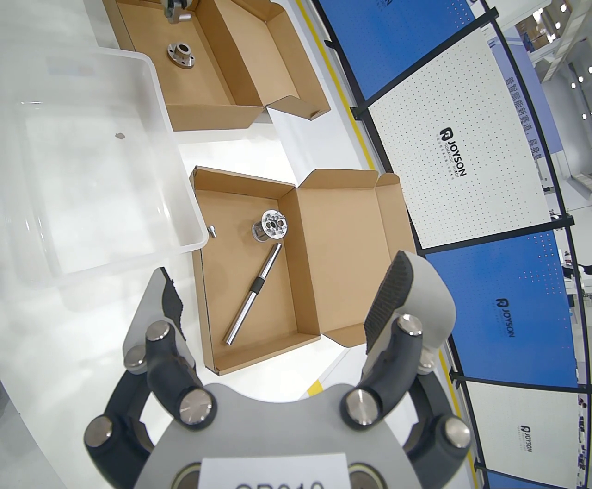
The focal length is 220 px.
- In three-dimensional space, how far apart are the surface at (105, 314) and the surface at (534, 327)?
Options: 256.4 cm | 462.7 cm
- 256.4 cm
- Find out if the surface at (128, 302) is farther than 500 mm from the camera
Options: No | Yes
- No
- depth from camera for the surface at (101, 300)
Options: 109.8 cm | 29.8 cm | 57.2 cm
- 29.8 cm
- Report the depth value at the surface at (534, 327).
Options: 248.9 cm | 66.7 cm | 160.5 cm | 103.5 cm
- 160.5 cm
